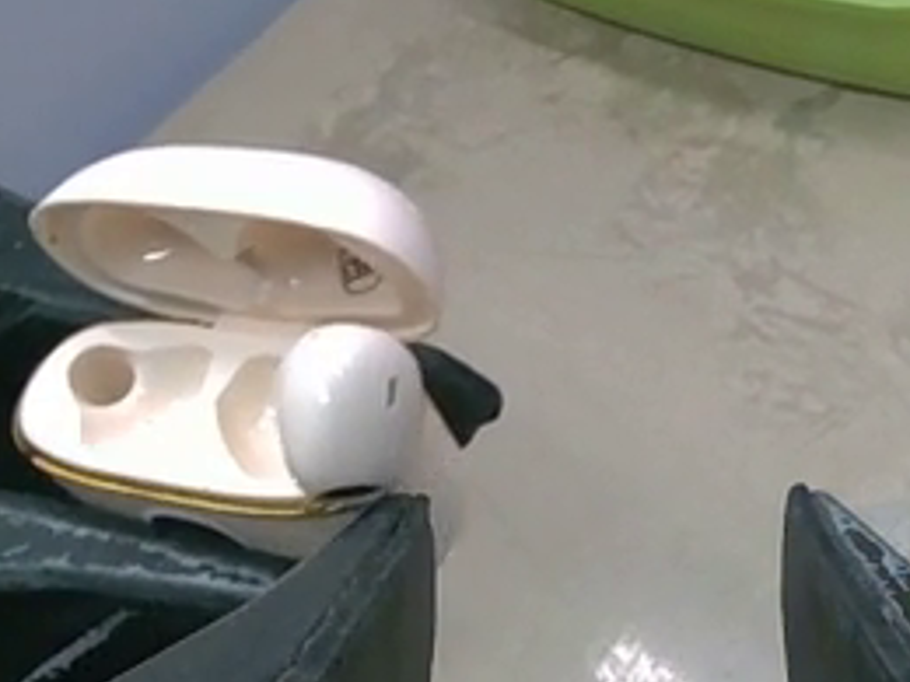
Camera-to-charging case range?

about 6.2 in

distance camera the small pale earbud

about 5.5 in

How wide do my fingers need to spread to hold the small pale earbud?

about 0.6 in

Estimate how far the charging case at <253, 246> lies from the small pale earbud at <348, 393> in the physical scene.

about 1.1 in

